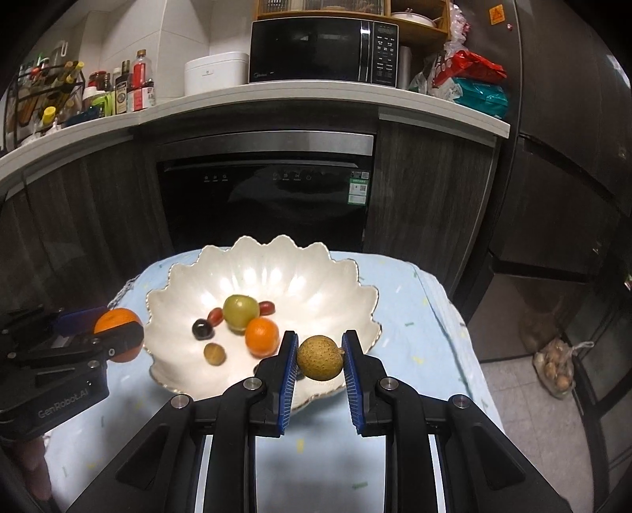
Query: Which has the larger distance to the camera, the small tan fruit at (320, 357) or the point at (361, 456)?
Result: point at (361, 456)
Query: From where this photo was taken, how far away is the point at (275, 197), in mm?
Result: 567
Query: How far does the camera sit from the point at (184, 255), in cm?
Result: 43.9
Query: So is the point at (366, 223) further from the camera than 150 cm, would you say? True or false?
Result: False.
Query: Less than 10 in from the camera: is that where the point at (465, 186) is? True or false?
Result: False.
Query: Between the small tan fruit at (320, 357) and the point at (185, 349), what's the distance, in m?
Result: 0.228
